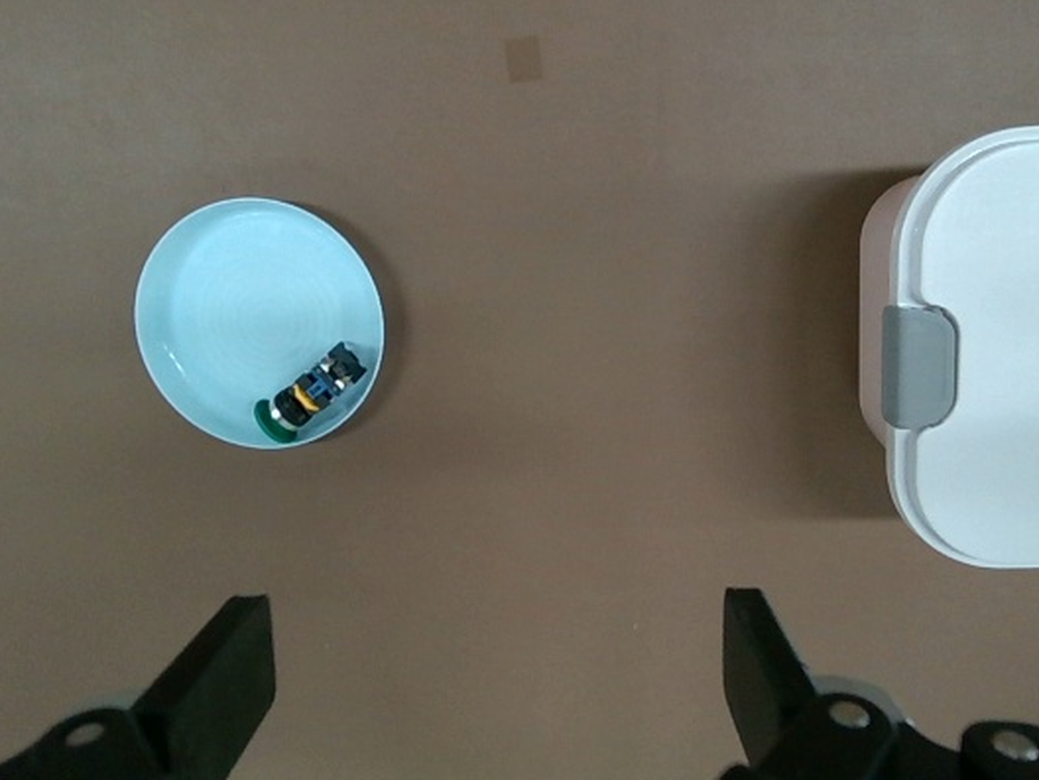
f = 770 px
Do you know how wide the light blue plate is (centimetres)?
18.2
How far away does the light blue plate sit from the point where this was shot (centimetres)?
56.1
